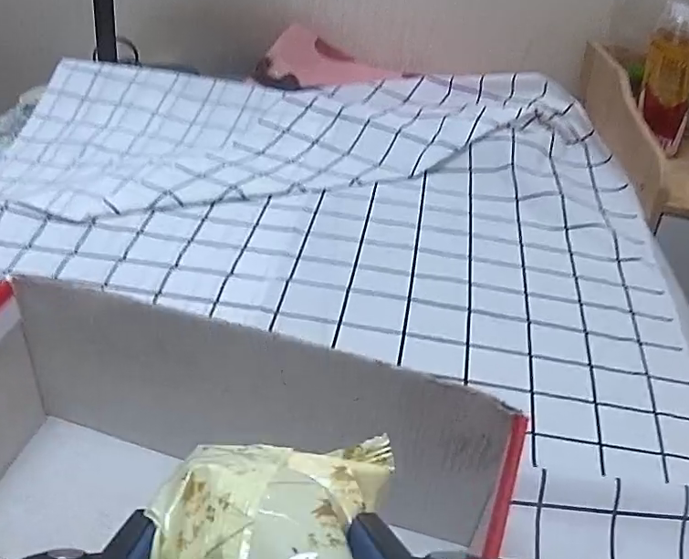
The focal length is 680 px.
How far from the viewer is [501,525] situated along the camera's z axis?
0.24 meters

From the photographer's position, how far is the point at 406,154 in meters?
0.71

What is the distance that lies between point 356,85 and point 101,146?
0.32 metres

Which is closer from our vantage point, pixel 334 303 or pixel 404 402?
pixel 404 402

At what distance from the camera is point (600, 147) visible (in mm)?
701

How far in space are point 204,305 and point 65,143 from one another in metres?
0.34

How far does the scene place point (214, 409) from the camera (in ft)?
1.16

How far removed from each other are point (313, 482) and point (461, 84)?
72.6 centimetres

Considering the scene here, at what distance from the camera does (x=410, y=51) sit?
93.8 centimetres

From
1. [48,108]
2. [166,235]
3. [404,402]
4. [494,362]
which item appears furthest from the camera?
[48,108]

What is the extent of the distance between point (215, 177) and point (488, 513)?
0.47 metres

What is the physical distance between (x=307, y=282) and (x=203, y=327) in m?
0.22

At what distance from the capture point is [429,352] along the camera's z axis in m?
0.48

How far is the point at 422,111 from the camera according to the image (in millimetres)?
760

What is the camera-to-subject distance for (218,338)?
329mm

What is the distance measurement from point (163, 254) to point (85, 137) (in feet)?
0.85

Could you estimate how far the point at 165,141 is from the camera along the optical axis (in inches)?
28.55

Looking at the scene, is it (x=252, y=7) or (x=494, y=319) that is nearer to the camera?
(x=494, y=319)

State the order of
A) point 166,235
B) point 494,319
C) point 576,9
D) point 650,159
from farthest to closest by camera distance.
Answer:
point 576,9 → point 650,159 → point 166,235 → point 494,319

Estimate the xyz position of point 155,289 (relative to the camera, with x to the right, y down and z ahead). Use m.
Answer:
(-0.148, 0.006, 0.521)

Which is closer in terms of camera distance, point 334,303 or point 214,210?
point 334,303

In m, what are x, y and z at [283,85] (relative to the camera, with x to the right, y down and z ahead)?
(-0.075, -0.255, 0.863)

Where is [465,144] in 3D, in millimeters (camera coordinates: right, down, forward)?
(130, -145, 709)
